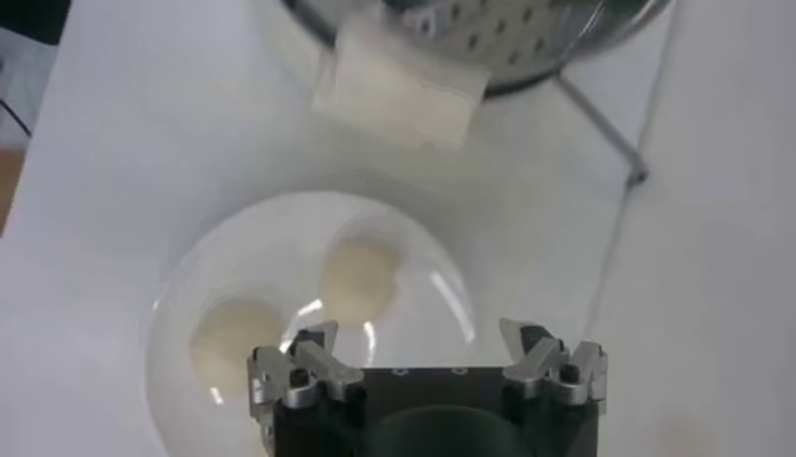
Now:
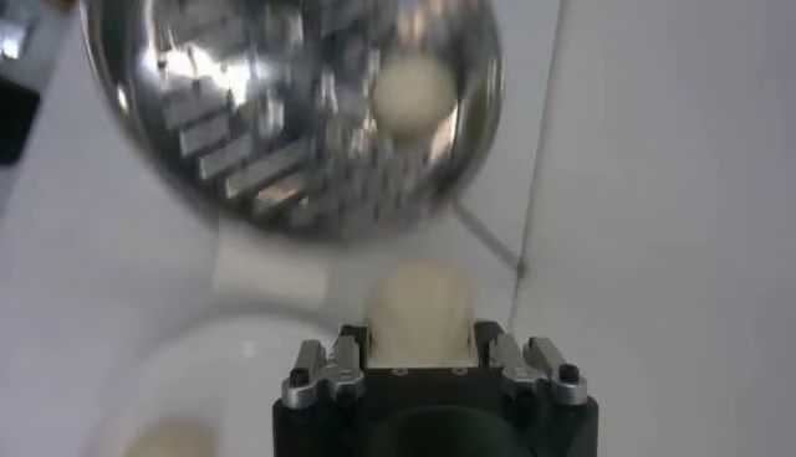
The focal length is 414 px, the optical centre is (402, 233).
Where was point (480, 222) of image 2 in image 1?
[599, 108]
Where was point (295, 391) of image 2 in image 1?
on the gripper
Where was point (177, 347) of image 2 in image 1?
[253, 213]
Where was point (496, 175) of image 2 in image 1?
[623, 53]
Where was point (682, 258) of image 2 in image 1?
out of view
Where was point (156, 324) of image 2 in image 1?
[229, 187]
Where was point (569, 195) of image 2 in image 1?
[704, 87]
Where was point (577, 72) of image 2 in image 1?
out of view
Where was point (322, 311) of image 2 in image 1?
[414, 192]
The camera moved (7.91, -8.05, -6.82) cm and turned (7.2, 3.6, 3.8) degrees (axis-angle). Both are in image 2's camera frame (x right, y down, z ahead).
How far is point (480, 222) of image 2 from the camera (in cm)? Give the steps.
Same point in image 1: (599, 108)
Lens distortion: small
Corrected for the turn = (599, 108) rotated by (-7.2, -3.6, -3.8) degrees = (556, 154)
Shift in x = 556 - 480 = 76 px
Pixels from centre = 556 - 402 = 154 px
Depth = (focal length · move right - pixels from centre · move ahead) / shift = (414 · 7.91 - 154 · (-6.82)) / 76 = (3274.74 - (-1050.28)) / 76 = 4325.02 / 76 = 56.9 cm
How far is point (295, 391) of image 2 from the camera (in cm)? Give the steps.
Same point in image 1: it moves with the camera, so can't triangulate
Depth ≈ 14.2 cm
